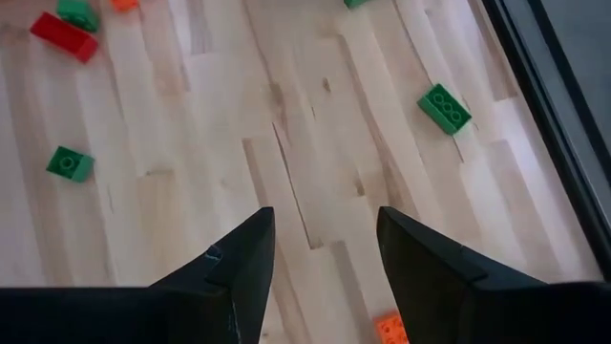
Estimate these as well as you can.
Judging by the image, which way, down or up, should the orange block near 389,323 go to reach the green block near 437,103?
[A] up
[B] down
=> A
What direction should the gripper shift laterally to get farther from the green block near 437,103?
[A] left
[B] right
=> A
From the camera's view, is my hand to the left of the orange block near 389,323?
[A] Yes
[B] No
=> A
